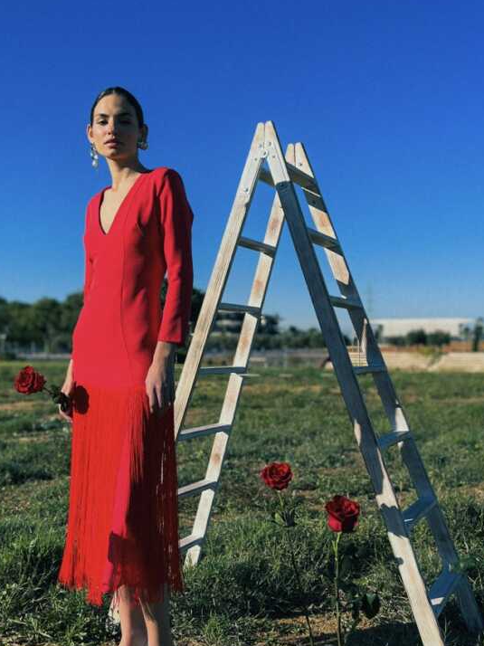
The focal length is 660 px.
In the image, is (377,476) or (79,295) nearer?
(377,476)

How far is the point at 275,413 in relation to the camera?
36.7 ft

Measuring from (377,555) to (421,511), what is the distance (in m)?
1.22

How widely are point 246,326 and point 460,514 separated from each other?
205 centimetres

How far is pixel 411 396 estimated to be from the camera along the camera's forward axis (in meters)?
16.5

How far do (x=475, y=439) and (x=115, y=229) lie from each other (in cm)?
692

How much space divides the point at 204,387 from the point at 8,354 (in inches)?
2610

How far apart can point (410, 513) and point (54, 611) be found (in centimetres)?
160

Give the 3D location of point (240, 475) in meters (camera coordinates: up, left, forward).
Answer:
(-1.41, 0.02, 6.10)

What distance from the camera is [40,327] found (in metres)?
76.4

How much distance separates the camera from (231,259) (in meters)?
2.99

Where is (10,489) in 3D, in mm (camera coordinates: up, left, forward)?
(-1487, 2075, 5766)

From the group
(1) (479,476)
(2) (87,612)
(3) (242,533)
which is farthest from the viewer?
(1) (479,476)

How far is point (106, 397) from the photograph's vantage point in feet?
7.47

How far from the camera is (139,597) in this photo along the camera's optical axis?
2.26 m

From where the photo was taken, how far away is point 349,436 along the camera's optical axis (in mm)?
8434

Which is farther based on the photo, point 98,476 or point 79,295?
point 79,295

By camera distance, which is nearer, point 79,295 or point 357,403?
point 357,403

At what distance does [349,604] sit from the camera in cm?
323

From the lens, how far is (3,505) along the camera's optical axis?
204 inches

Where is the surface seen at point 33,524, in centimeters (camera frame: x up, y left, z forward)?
(-128, 133, 410)

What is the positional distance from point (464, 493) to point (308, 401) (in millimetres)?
8347

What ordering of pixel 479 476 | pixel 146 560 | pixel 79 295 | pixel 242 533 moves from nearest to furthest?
pixel 146 560
pixel 242 533
pixel 479 476
pixel 79 295
